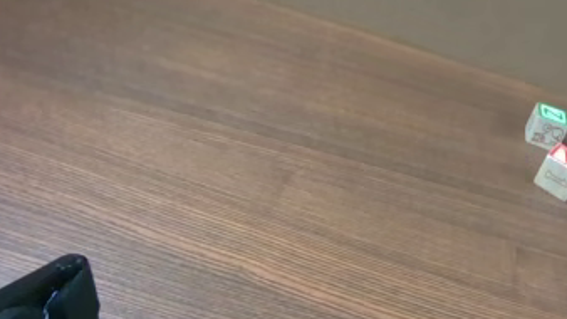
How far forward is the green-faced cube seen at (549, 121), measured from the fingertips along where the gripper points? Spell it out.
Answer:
thirty-six centimetres
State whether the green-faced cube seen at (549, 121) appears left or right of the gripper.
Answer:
right
